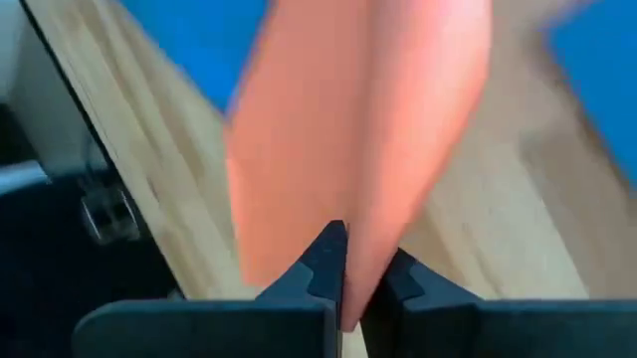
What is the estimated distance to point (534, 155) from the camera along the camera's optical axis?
159mm

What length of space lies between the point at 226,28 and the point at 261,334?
0.250 m

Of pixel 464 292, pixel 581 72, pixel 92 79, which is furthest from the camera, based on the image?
pixel 92 79

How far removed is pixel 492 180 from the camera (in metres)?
0.173

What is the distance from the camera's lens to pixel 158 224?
1.286 feet

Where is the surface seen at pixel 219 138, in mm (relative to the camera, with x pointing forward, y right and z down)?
(281, -87, -36)

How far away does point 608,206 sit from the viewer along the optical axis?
0.149 metres

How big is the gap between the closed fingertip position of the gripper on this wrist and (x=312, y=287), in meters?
0.049

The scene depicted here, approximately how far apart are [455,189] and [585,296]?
0.084 meters

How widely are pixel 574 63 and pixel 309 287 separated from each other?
15.6 centimetres

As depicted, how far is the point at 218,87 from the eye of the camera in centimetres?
26.2

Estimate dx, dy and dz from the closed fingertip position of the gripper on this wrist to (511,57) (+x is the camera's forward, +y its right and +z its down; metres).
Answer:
(0.042, 0.080, -0.077)

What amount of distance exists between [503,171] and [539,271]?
0.196ft

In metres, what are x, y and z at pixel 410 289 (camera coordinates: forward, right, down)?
(0.062, 0.017, 0.021)

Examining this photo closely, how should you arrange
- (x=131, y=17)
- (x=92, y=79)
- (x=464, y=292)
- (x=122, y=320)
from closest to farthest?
(x=122, y=320) < (x=464, y=292) < (x=131, y=17) < (x=92, y=79)

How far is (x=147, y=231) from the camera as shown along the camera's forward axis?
41.6 centimetres

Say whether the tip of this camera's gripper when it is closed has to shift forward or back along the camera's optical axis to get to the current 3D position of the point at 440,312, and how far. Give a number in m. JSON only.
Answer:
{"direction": "back", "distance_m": 0.062}

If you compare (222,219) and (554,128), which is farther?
(222,219)

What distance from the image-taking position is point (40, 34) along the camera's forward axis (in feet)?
1.322

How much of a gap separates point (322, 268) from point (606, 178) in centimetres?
15.3

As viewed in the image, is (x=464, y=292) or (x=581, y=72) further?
(x=581, y=72)

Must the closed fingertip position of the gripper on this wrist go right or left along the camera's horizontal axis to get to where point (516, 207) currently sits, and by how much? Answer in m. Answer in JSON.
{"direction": "right", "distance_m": 0.094}

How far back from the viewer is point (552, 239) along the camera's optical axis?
166 mm

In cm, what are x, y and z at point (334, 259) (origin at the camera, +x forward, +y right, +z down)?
(7.4, 0.4, 1.8)

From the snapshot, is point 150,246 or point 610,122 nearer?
point 610,122

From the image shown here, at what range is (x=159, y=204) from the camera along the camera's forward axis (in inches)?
14.78

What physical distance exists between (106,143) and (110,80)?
92mm
